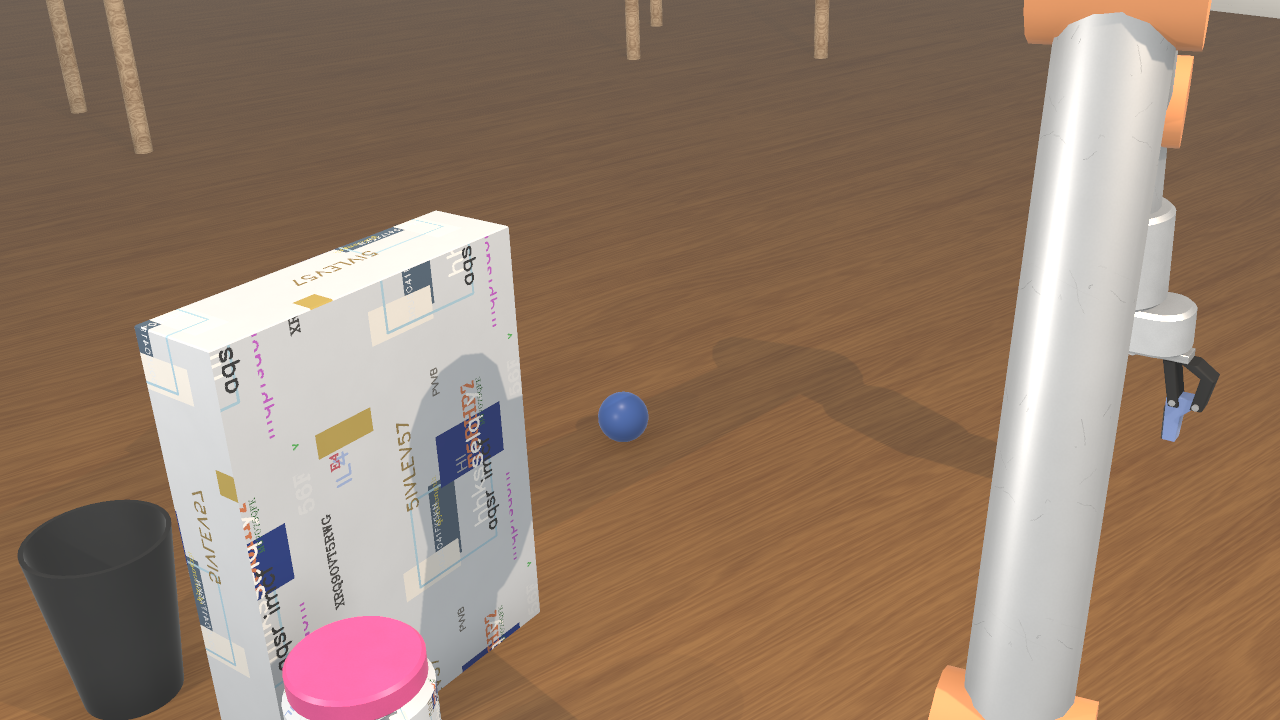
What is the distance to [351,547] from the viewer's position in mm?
683

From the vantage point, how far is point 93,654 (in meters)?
0.732

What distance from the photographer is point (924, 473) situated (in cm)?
99.8

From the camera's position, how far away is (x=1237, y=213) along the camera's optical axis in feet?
5.080

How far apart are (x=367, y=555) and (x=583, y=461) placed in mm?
356

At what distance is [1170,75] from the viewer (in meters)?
0.445

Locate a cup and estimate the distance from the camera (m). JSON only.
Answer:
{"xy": [111, 606], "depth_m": 0.718}

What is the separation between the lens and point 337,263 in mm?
681

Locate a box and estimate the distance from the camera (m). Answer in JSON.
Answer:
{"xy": [350, 452], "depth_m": 0.667}

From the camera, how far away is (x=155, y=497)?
1.004m

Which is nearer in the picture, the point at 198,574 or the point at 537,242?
the point at 198,574

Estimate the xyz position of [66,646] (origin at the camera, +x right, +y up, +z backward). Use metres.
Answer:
(-0.338, -0.169, -0.733)

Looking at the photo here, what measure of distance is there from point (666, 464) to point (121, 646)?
1.463 feet

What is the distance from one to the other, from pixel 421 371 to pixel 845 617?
33.5cm

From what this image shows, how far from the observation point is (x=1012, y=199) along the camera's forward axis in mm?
1629

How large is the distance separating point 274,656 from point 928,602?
0.430 m

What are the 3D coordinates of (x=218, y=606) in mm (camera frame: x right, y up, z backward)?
(-225, -132, -665)

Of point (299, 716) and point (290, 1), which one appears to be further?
point (290, 1)

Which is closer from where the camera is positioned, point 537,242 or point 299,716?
point 299,716
